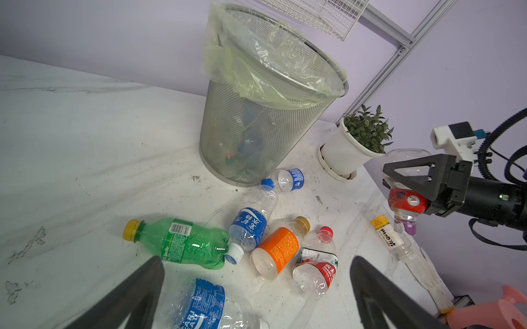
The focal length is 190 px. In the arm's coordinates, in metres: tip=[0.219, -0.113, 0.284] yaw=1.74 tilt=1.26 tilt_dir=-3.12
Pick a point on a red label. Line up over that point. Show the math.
Red label: at (405, 200)
Going straight down, the gripper lands at: (190, 319)
Offset right in the image ~ 0.296 m
Offset up in the image ~ 0.139 m
Image right, in the arm's axes = (cos(yaw), sin(yaw)) = (cos(1.74), sin(1.74)) = (-0.168, 0.986)
Image up, in the arm's axes = (-sin(yaw), cos(yaw)) = (-0.986, -0.168)
Move = offset right * image right + offset up * image up = 0.296 * (-0.168, 0.986) + 0.139 * (-0.986, -0.168) = (-0.187, 0.269) m
Goal = tip + move = (0.219, -0.113) + (-0.187, 0.269) = (0.032, 0.156) m
Distance to move = sqrt((-0.187)**2 + 0.269**2) = 0.328 m
Lined up already (within 0.02 m)? 0.328 >= 0.02, so no
